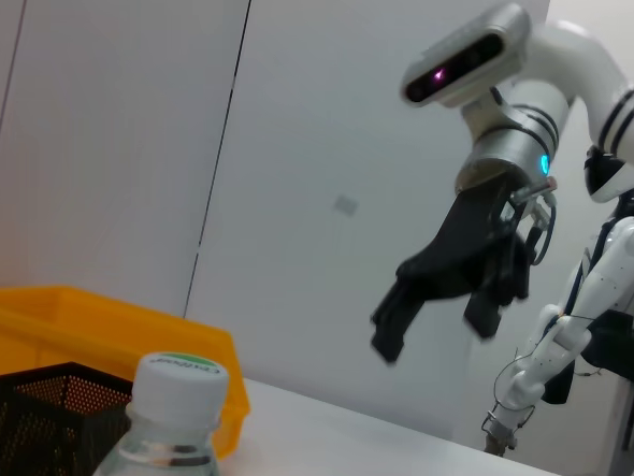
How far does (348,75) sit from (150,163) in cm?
29.8

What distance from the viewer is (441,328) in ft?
2.807

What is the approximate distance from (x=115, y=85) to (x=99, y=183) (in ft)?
0.341

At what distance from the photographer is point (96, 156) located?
2.243 ft

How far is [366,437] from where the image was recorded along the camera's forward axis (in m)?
0.750

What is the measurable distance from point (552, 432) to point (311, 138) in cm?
194.9

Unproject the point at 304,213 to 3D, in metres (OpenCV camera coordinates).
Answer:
(-0.017, -0.034, 0.902)

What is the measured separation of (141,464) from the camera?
21.8cm

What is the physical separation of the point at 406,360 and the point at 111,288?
385 mm

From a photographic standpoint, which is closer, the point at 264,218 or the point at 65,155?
the point at 65,155

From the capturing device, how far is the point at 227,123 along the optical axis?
934 millimetres

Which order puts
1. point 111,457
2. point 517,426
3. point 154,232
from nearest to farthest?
point 111,457 → point 154,232 → point 517,426

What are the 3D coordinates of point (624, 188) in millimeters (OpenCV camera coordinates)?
(916, -147, 1967)

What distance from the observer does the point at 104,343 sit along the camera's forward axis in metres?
0.467

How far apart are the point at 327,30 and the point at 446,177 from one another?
0.263m

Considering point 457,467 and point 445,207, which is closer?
point 457,467

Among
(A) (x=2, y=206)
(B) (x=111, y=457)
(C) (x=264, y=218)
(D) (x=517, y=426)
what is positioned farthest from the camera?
(D) (x=517, y=426)

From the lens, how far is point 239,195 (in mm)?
927

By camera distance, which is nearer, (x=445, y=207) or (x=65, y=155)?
(x=65, y=155)

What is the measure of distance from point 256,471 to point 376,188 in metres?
0.422

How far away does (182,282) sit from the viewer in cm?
91.4

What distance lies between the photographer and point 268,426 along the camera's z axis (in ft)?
2.351

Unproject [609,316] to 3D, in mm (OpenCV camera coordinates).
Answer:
(837, 225, 1886)
